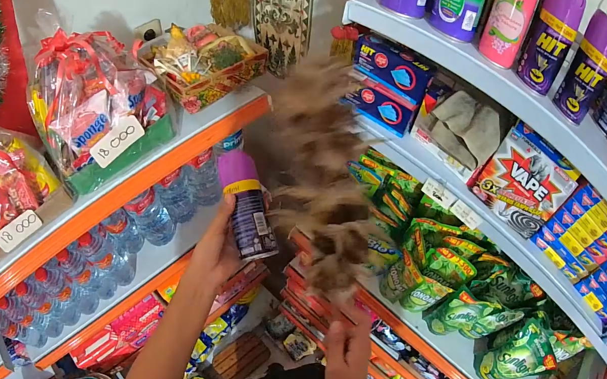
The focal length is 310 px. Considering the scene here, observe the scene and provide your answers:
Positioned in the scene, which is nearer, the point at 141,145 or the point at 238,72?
the point at 141,145

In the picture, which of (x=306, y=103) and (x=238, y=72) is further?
(x=238, y=72)

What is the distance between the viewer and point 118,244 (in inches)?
27.36

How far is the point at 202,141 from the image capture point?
0.561 metres

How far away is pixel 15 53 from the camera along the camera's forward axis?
0.340m

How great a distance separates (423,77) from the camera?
1.405 ft

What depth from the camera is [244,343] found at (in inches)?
60.35

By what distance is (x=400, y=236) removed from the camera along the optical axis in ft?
2.162

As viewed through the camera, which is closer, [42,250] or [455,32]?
[455,32]

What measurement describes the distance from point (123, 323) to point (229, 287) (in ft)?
1.614

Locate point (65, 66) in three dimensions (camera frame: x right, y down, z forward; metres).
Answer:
(-0.325, -0.174, 0.313)

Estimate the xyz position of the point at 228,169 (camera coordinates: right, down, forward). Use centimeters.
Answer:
(-10.3, -2.8, 41.9)

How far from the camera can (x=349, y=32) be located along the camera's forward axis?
0.451 m

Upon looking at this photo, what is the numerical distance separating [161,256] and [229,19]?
0.641 m

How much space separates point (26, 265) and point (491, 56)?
30.60 inches

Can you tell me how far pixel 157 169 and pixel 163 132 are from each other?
0.244ft

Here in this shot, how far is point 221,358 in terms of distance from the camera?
147.2 cm

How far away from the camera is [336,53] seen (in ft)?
1.572

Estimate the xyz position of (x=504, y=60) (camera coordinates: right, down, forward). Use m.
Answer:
(0.261, -0.156, 0.306)

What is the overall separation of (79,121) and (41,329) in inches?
23.68

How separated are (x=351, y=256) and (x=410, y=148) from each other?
25.9 cm
